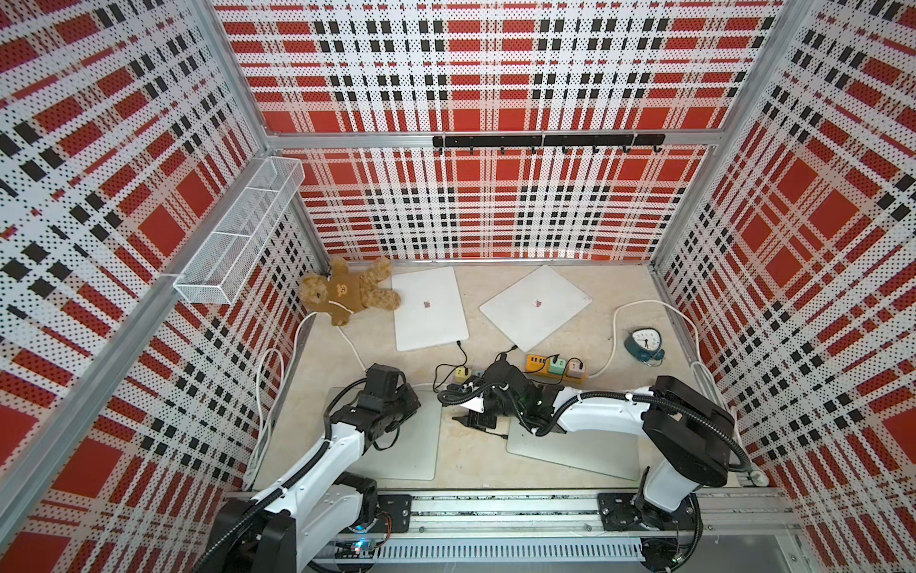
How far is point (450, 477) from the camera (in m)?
0.81
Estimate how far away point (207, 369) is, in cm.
73.1
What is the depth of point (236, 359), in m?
0.82
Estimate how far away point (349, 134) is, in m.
0.91
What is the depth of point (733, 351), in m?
0.92
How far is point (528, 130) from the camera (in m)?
0.92
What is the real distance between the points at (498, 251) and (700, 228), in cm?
63.8
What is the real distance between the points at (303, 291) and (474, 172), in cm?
62.0
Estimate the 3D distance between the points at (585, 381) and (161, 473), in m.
0.90
